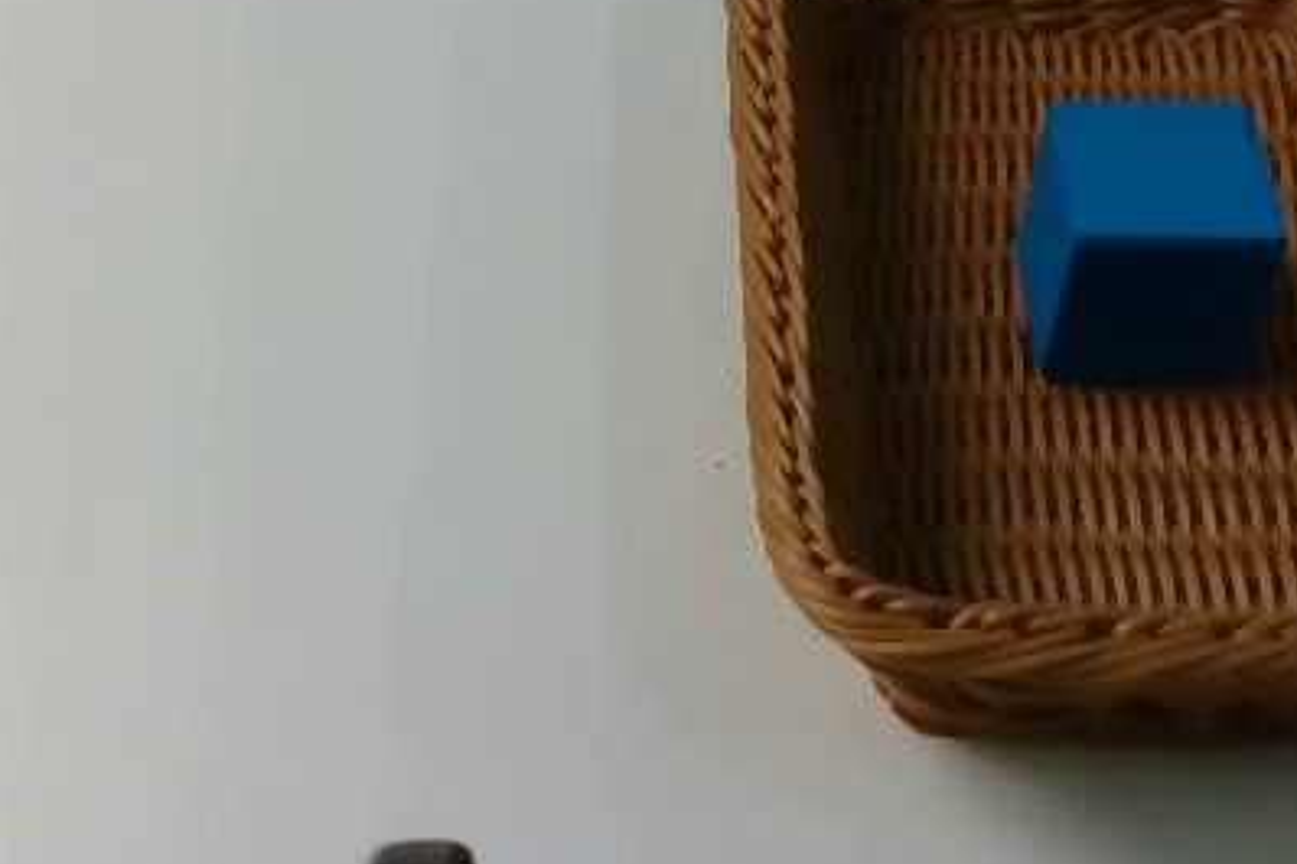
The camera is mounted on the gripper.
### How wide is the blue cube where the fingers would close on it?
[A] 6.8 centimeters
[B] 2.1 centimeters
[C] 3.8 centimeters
[A] 6.8 centimeters

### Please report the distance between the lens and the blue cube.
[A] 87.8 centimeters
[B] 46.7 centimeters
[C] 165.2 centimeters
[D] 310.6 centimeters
[B] 46.7 centimeters

